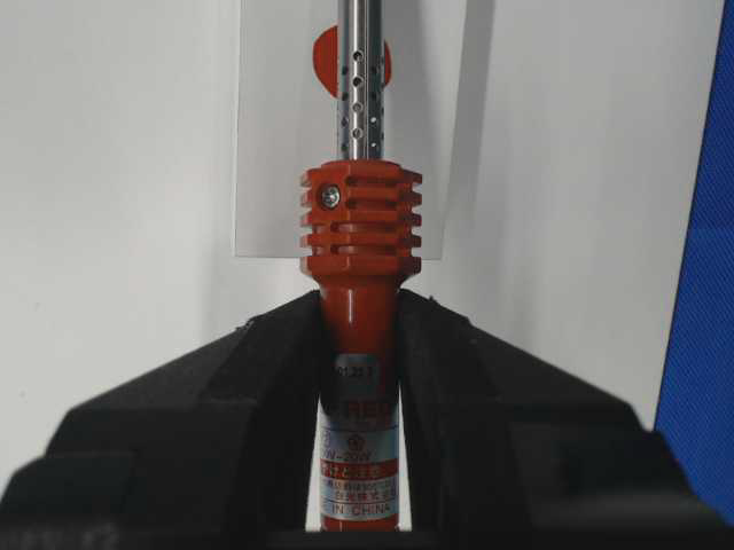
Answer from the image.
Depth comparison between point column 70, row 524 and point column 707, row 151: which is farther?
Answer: Point column 707, row 151
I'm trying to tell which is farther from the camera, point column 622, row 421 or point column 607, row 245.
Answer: Point column 607, row 245
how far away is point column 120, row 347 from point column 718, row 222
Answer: 19.0 cm
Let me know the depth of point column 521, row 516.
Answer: 6.7 cm
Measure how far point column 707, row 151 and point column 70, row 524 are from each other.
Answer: 22.4 cm
